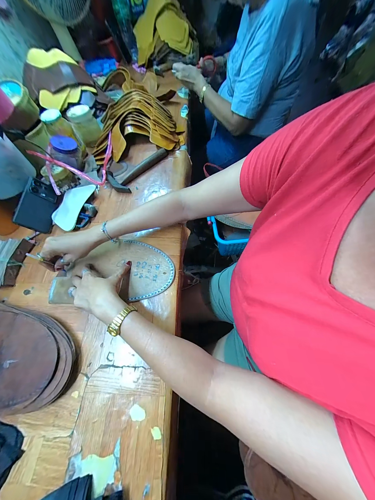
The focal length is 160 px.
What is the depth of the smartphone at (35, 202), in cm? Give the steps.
Edge pixels: (46, 183), (30, 229)
True span across the view ≈ 14.1 cm
Apparent span = sqrt((46 - 30)^2 + (229 - 183)^2) = 49 px
Distance from the camera = focal length * true span / apparent span = 160 * 14.1 / 49 = 46.0 cm
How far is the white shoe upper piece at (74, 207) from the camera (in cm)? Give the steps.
Edge pixels: (89, 184), (64, 231)
True span across the view ≈ 16.0 cm
Apparent span = sqrt((89 - 64)^2 + (231 - 184)^2) = 53 px
Distance from the camera = focal length * true span / apparent span = 160 * 16.0 / 53 = 48.3 cm
